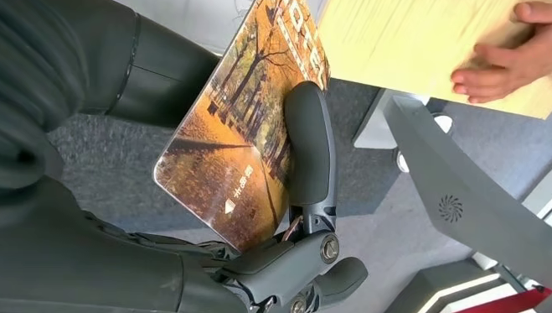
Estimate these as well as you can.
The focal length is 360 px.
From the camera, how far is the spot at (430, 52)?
0.315 metres.

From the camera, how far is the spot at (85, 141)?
1.103 metres.

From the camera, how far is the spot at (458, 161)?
1.213 metres.

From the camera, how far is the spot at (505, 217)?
1.003 metres.

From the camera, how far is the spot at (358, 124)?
1.497 metres.

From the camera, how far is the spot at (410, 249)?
2.704 metres.

